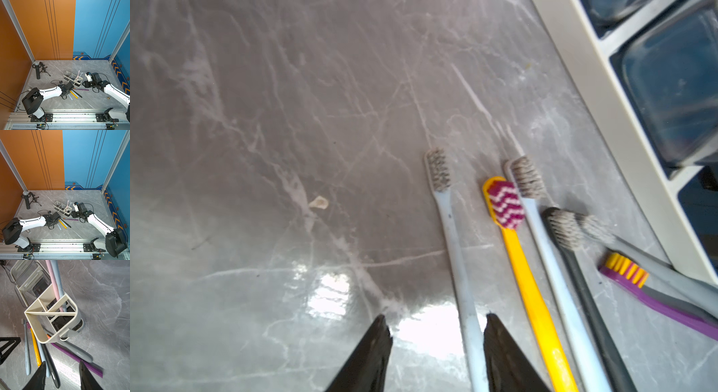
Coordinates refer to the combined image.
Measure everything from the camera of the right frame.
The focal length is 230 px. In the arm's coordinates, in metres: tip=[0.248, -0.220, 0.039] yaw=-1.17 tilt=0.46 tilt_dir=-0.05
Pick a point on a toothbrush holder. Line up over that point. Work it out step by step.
Toothbrush holder: pixel (643, 147)
Going straight down, the gripper lands at: (428, 297)
Gap right in the image: about 0.111 m
Gap up in the image: about 0.074 m
Image right, in the arm's axes = (cos(yaw), sin(yaw)) = (cos(-1.17), sin(-1.17)) = (0.390, -0.921)
Image up, in the arm's axes = (-sin(yaw), cos(yaw)) = (0.921, 0.390)
Move = gap right * image right + gap up * image up = 0.111 * (0.390, -0.921) + 0.074 * (0.921, 0.390) = (0.111, -0.073) m
New position = tip + move = (0.248, -0.220) + (0.111, -0.073) = (0.359, -0.293) m
Length of the move = sqrt(0.111^2 + (-0.073)^2) = 0.133 m
Lined up before the move (within 0.02 m)? 0.133 >= 0.02, so no
